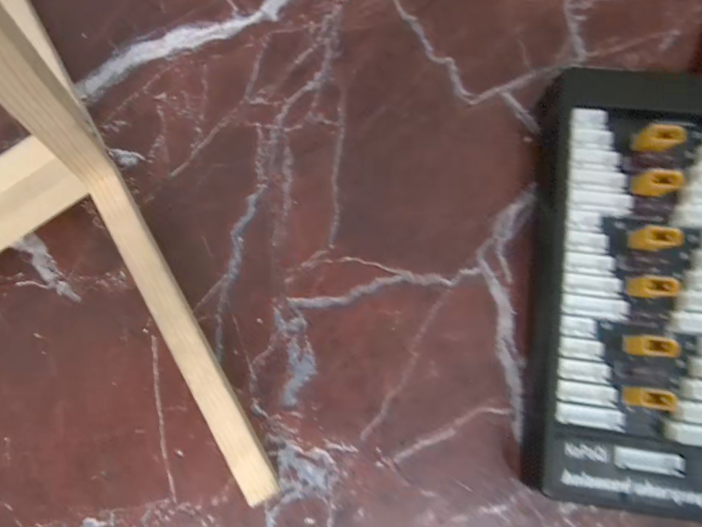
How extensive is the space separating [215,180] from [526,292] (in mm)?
127

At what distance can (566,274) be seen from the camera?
228 mm

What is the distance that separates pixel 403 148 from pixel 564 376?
0.097 metres

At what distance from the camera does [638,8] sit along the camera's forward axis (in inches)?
10.44

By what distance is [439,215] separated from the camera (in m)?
0.244

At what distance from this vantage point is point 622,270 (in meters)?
0.231

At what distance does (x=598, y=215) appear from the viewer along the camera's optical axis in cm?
23.2

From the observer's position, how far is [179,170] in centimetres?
23.1

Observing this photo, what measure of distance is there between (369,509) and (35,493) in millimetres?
131

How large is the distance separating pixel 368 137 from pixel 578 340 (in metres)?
0.103

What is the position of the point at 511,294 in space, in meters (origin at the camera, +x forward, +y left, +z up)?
(0.243, -0.057, -0.011)

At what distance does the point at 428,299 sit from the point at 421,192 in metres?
0.040

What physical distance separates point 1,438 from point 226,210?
0.415 feet

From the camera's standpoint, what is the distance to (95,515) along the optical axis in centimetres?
20.8

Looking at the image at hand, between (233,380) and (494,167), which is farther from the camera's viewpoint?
(494,167)

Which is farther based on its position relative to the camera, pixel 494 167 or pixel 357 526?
pixel 494 167

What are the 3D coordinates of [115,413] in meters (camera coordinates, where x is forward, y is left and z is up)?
(0.214, 0.094, -0.056)

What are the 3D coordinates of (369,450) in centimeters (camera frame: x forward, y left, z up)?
(22.7, -0.5, -6.6)

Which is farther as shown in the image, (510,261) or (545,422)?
(510,261)

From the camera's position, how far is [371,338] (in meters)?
0.233
